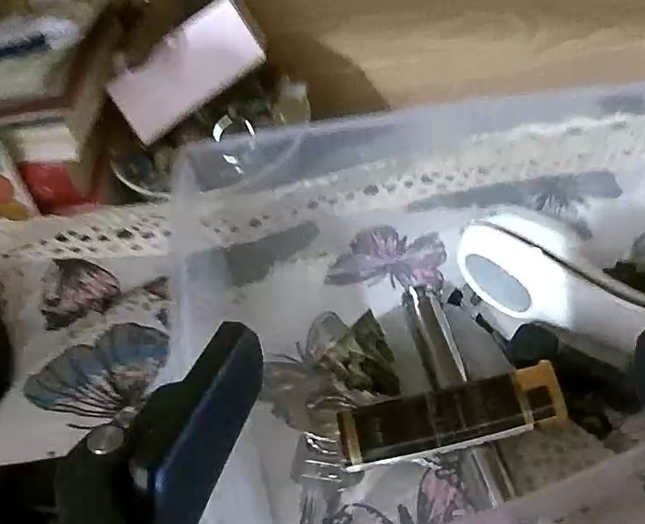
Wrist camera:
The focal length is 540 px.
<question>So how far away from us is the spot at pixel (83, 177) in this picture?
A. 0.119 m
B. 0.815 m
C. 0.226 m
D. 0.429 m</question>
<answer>C</answer>
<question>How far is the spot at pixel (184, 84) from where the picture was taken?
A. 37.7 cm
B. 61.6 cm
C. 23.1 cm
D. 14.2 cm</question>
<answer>C</answer>
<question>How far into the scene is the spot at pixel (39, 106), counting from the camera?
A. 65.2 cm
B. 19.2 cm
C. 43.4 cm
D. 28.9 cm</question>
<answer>B</answer>
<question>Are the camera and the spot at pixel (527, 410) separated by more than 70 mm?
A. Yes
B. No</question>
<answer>A</answer>
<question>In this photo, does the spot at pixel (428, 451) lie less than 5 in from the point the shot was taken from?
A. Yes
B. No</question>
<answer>B</answer>
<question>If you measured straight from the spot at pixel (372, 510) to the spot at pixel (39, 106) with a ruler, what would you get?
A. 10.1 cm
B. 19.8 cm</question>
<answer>B</answer>
